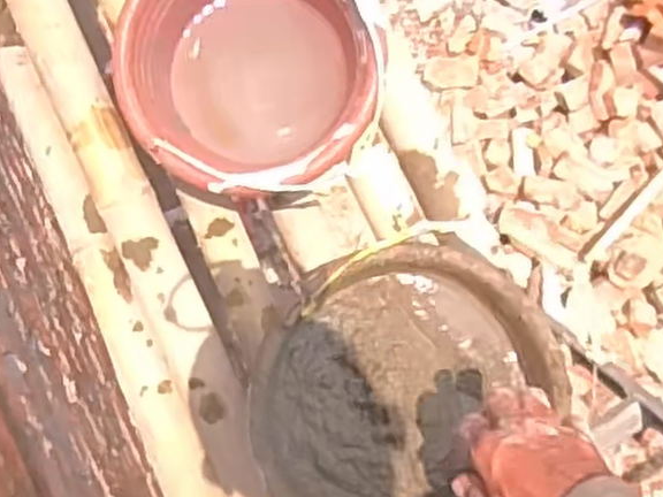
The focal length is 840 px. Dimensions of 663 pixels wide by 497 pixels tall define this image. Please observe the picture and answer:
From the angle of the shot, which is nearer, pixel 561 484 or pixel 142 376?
pixel 561 484

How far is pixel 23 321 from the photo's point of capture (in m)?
1.012

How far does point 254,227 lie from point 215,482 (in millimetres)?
266

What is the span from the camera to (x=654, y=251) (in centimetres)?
244.8

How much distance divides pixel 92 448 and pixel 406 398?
53.0 centimetres

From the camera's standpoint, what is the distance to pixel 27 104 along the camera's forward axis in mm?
889

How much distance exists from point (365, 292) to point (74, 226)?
33.5 cm

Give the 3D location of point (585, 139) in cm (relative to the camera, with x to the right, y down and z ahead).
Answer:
(72.3, -31.2, 249.2)

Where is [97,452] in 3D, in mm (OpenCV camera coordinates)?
(-310, 269, 1076)

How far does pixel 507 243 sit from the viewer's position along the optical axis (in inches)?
96.64

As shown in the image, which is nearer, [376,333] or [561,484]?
[561,484]

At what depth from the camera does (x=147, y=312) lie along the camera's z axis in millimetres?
835

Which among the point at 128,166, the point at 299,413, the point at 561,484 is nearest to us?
the point at 561,484

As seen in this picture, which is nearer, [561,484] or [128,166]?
[561,484]

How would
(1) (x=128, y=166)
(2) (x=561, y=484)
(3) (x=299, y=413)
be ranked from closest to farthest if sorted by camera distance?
1. (2) (x=561, y=484)
2. (3) (x=299, y=413)
3. (1) (x=128, y=166)

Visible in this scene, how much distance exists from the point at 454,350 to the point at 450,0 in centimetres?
194.4

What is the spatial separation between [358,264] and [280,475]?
0.183 m

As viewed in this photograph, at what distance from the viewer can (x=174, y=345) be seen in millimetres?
832

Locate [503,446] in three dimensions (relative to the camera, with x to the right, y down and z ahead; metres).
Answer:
(0.107, 0.125, 0.539)

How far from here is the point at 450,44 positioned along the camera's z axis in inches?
98.86

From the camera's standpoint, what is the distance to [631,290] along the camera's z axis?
2.443m

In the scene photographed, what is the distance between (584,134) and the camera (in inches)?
98.22

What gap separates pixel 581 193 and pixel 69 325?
167.4cm
